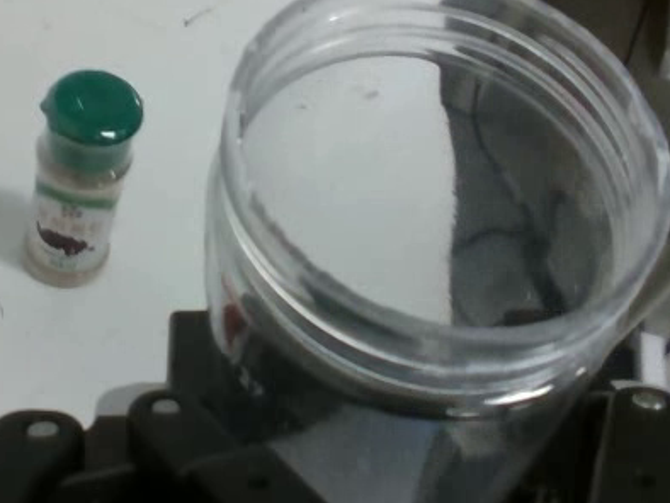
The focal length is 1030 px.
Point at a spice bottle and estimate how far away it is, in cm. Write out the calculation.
Location: (94, 109)
Endpoints: (39, 174), (121, 183)
Size in pixels = √((121 − 39)² + (183 − 174)²) = 82 px
Real size ≈ 3.2 cm
Depth = focal length × real size ÷ size in pixels = 1030 × 3.2 ÷ 82 = 40.2 cm
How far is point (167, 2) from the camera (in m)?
0.569
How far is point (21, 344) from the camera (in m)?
0.435
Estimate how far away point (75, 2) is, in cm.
55.6
